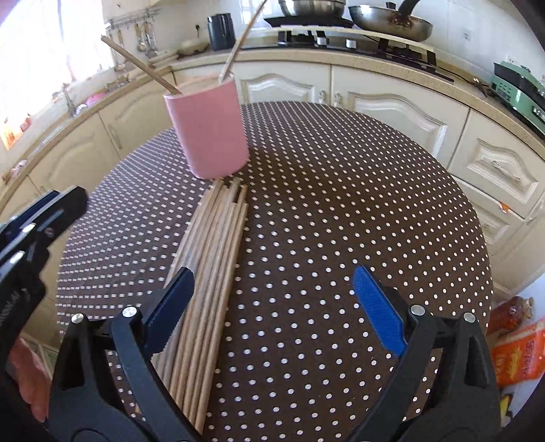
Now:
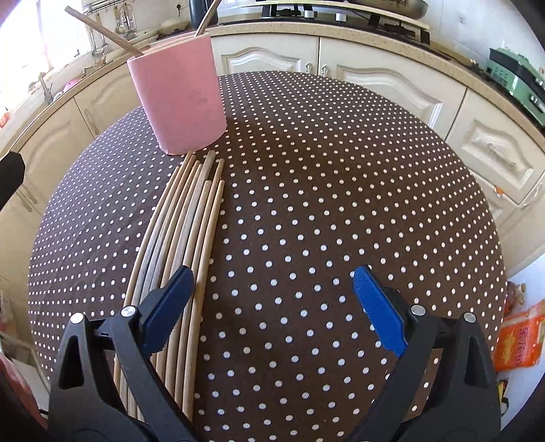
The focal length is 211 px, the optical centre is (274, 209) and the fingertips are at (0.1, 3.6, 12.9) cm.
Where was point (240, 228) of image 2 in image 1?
[261, 241]
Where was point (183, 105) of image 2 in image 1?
[214, 139]
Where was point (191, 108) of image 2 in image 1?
[220, 141]
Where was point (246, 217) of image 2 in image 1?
[265, 233]
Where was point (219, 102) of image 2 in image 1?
[242, 134]
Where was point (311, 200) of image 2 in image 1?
[317, 220]
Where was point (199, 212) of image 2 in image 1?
[226, 228]
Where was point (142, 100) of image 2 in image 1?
[179, 132]
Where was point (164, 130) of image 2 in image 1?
[197, 159]
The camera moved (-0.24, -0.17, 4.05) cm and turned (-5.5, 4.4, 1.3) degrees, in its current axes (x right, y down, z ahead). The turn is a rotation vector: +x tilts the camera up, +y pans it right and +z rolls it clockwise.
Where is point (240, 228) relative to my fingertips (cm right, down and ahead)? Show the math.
Match in image 1: (261, 241)
Lens distortion: small
Corrected for the turn = (261, 241) rotated by (5.5, -4.4, -1.3) degrees = (245, 221)
Parallax in y = 221 - 228 = -7 px, too small to triangulate
Estimated depth ≈ 14.2 cm
Right of the camera = (x - centre x) · depth / focal length = (240 - 274) · 14.2 / 211 = -2.3 cm
Down from the camera = (y - centre y) · depth / focal length = (228 - 209) · 14.2 / 211 = 1.3 cm
Offset = (right, down, depth) - fingertips = (-2.3, 1.3, 14.2) - (0.1, 3.6, 12.9) = (-2.4, -2.3, 1.3) cm
Would closing now pinch that exact spot? no
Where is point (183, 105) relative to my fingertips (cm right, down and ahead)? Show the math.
Match in image 1: (214, 139)
Lens distortion: too large to triangulate
Estimated depth ≈ 15.5 cm
Right of the camera ≈ -7.9 cm
Down from the camera ≈ -9.1 cm
Offset = (right, down, depth) - fingertips = (-7.9, -9.1, 15.5) - (0.1, 3.6, 12.9) = (-8.0, -12.7, 2.6) cm
Would closing now pinch that exact spot? no
